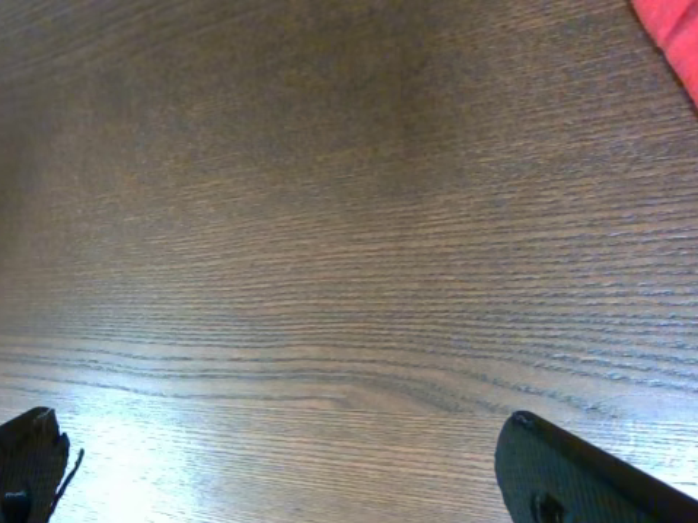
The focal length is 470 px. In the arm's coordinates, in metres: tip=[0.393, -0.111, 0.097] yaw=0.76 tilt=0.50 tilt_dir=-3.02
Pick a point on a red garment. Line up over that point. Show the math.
Red garment: pixel (697, 28)
Spot straight below the gripper: (387, 313)
Error right in the picture ≈ 0.087 m
Error up in the picture ≈ 0.095 m
Picture right, in the arm's axes = (cos(yaw), sin(yaw)) = (cos(0.76), sin(0.76)) = (0.725, 0.689)
Picture up, in the arm's axes = (-sin(yaw), cos(yaw)) = (-0.689, 0.725)
Move = error right · picture right + error up · picture up = 0.087 · (0.725, 0.689) + 0.095 · (-0.689, 0.725) = (-0.002, 0.129) m
Goal = tip + move = (0.393, -0.111) + (-0.002, 0.129) = (0.391, 0.018) m
Distance to move = √((-0.002)² + 0.129²) = 0.129 m
Lined up before moving (within 0.02 m)? 0.129 ≥ 0.02, so no
